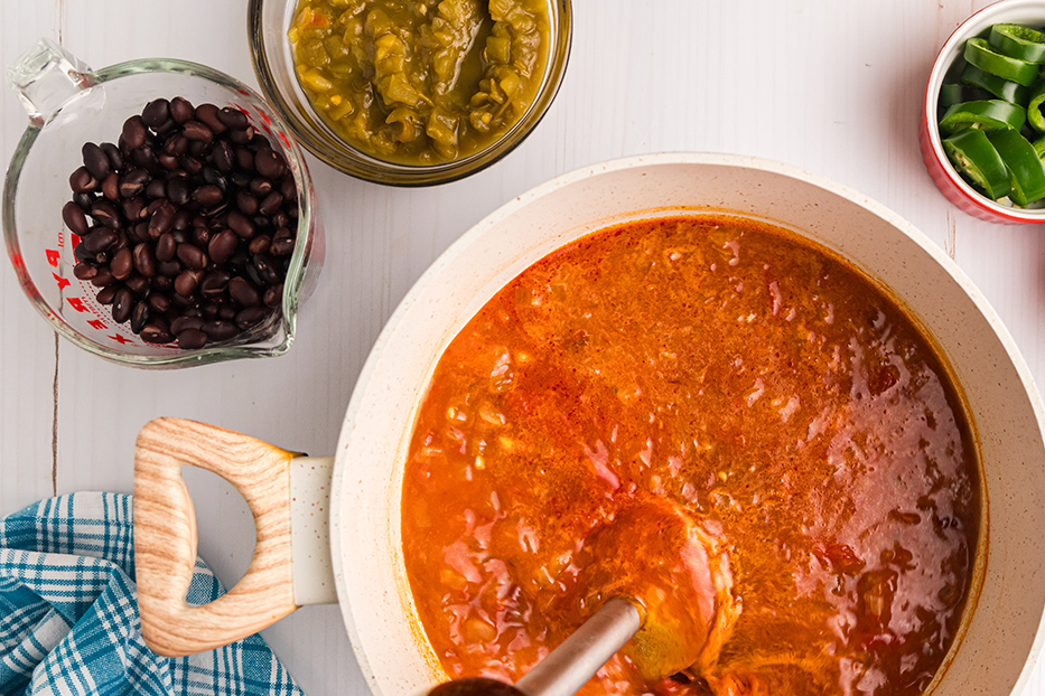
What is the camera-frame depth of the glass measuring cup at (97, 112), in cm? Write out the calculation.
Edge pixels: (163, 58), (163, 368)
Actual size across the view ≈ 11.8 cm
Size in pixels = 368 - 58 = 310 px
Focal length ≈ 1980 px
Distance from the camera = focal length × actual size / size in pixels = 1980 × 11.8 / 310 = 75.4 cm
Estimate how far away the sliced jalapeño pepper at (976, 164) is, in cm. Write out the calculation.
Edge pixels: (959, 132), (1001, 197)
Actual size across the view ≈ 3.0 cm
Size in pixels = √((1001 - 959)² + (197 - 132)²) = 77 px
Distance from the camera = focal length × actual size / size in pixels = 1980 × 3.0 / 77 = 77.1 cm
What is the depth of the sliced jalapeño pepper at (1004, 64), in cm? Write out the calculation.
Edge pixels: (964, 46), (1035, 78)
Actual size across the view ≈ 3.0 cm
Size in pixels = √((1035 - 964)² + (78 - 46)²) = 78 px
Distance from the camera = focal length × actual size / size in pixels = 1980 × 3.0 / 78 = 76.2 cm
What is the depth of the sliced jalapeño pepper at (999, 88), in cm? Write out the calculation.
Edge pixels: (962, 72), (1029, 98)
Actual size across the view ≈ 2.8 cm
Size in pixels = √((1029 - 962)² + (98 - 72)²) = 72 px
Distance from the camera = focal length × actual size / size in pixels = 1980 × 2.8 / 72 = 77.0 cm
